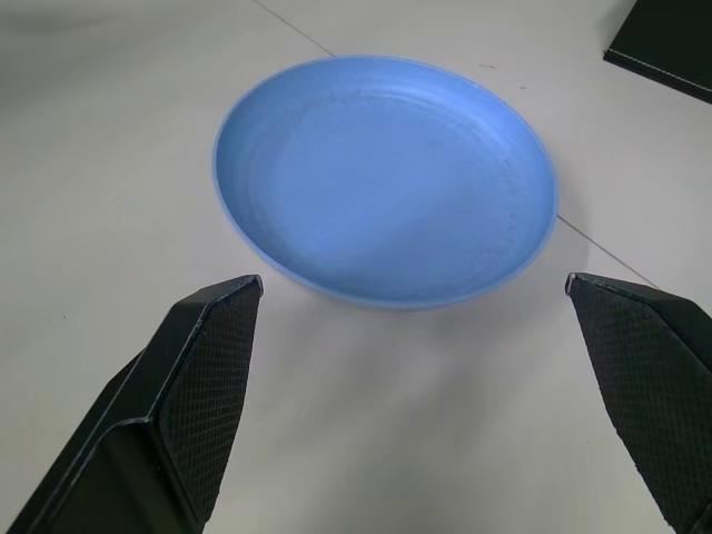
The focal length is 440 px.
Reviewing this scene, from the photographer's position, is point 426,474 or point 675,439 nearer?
point 675,439

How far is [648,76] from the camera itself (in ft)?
1.255

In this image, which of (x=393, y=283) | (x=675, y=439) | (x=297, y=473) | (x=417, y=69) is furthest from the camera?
(x=417, y=69)

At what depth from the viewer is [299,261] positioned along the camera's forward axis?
0.232 meters

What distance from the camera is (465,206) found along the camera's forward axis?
0.897ft

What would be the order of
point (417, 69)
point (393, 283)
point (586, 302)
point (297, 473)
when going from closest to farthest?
point (586, 302) → point (297, 473) → point (393, 283) → point (417, 69)

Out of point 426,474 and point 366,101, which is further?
point 366,101

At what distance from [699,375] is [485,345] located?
0.520ft

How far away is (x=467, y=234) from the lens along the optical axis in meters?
0.259

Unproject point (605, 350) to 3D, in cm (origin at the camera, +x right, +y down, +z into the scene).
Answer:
(5.2, 1.7, 8.8)

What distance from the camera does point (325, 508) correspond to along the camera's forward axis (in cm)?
17.1

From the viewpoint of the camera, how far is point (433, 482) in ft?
0.600

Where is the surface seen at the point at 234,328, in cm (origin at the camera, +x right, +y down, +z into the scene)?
(-2.2, 1.2, 8.4)

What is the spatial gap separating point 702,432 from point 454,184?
23.5 cm

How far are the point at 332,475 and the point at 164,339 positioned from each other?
0.134 m

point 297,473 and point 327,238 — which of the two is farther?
point 327,238

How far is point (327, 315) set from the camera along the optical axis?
0.715 feet

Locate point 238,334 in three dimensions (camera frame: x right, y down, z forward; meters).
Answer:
(-0.022, 0.013, 0.086)

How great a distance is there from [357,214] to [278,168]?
0.058 metres

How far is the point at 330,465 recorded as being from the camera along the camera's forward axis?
0.180 meters

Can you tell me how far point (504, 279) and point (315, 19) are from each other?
31.5 centimetres

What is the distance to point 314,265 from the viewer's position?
232 mm
